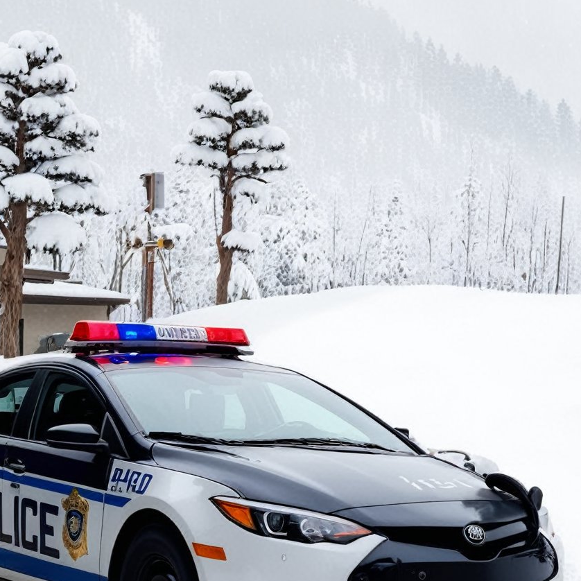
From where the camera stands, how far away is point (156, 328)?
857 cm

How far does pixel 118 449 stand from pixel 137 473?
0.29m

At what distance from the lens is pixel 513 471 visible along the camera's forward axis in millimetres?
13549

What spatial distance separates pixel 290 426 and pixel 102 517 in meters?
1.27

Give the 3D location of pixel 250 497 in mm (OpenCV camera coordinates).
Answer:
(-186, 959, 6572)

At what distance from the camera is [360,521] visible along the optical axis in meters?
6.48

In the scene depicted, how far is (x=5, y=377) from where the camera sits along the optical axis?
8.66m

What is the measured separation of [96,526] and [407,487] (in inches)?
64.2

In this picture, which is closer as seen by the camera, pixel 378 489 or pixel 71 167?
pixel 378 489

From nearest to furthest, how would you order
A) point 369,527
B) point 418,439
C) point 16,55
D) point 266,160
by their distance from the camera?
point 369,527
point 418,439
point 16,55
point 266,160

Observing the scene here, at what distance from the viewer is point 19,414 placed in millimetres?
8354

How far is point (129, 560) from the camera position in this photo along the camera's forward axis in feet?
23.0

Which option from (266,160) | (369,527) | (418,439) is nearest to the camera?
(369,527)

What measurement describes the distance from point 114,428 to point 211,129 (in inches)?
1531

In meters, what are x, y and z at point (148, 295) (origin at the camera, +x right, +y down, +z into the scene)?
(-3.65, 0.11, 36.19)

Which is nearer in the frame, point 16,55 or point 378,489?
point 378,489

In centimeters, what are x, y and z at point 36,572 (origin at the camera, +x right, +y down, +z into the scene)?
(-140, 155, 781)

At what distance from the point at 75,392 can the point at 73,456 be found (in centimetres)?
52

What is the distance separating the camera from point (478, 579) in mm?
6608

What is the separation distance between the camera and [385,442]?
8.13 metres

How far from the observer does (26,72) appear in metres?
35.6

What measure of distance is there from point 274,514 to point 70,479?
1.56 meters
